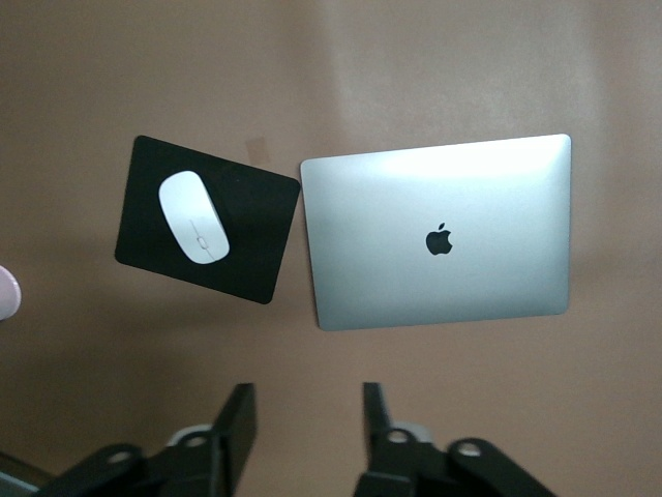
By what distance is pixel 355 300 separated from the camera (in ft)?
1.613

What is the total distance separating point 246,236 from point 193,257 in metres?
0.068

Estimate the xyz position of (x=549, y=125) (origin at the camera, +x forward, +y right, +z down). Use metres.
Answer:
(0.441, 0.239, -0.141)

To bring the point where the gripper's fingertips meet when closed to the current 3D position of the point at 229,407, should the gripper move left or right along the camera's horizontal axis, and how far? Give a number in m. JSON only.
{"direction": "left", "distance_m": 0.026}

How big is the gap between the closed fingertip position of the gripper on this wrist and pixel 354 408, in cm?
39.5

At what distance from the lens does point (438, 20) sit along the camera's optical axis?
42.5 centimetres

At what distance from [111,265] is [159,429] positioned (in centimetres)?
23.8

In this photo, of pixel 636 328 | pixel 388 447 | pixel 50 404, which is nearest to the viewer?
pixel 388 447

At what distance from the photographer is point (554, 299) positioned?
1.563 ft

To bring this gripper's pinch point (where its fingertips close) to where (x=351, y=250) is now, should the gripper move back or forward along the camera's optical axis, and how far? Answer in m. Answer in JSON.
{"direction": "forward", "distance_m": 0.314}

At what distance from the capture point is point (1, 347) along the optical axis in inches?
21.38

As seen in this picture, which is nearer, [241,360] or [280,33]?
[280,33]

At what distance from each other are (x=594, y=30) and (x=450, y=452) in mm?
488

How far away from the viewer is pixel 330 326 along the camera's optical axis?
502 mm

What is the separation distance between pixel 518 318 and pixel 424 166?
0.725ft

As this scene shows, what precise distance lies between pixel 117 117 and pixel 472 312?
1.581 ft

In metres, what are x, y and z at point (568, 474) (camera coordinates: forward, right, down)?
(0.532, 0.314, 0.297)

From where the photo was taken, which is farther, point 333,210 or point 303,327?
point 303,327

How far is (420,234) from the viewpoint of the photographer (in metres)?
0.469

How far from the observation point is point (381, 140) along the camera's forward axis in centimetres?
45.5

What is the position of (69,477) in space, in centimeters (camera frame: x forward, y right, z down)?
(9.9, -6.6, 5.6)

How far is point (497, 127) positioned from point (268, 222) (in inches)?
11.13

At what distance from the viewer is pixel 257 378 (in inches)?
20.86

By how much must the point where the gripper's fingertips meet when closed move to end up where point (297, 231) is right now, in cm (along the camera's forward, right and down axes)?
(32.0, -3.4, -8.8)

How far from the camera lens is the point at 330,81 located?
17.51 inches

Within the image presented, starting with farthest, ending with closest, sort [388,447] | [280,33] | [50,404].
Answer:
[50,404] → [280,33] → [388,447]

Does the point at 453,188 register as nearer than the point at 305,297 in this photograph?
Yes
